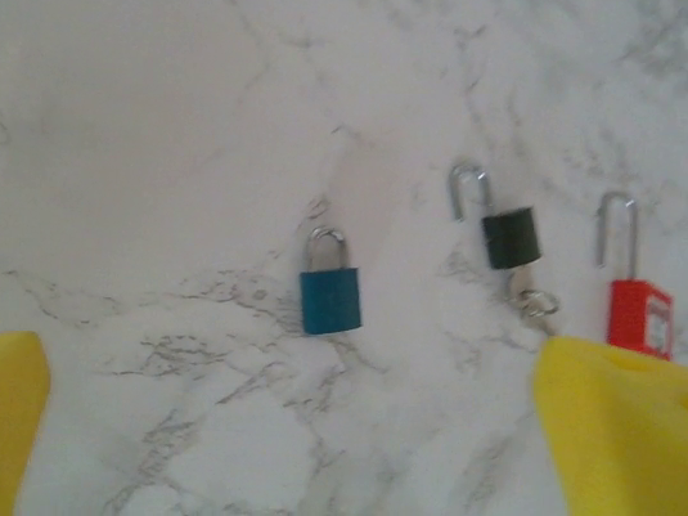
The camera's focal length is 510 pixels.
Prompt: If the black padlock located at (511, 236) tows the small blue padlock located at (331, 290) behind it, which way is the pair heading in the image, left or right?
Response: right

Prompt: Would `dist(the red padlock located at (641, 314)) < dist(the small blue padlock located at (331, 290))` evaluate to true, with dist measured from the camera?
Response: no

Prompt: Taking horizontal pixel position as a number rising toward the right, does the small blue padlock located at (331, 290) score higher than the red padlock located at (641, 314)?
Response: no

Prompt: Horizontally speaking, is the red padlock located at (641, 314) between the black padlock located at (511, 236) and the left edge of the image?
Response: no

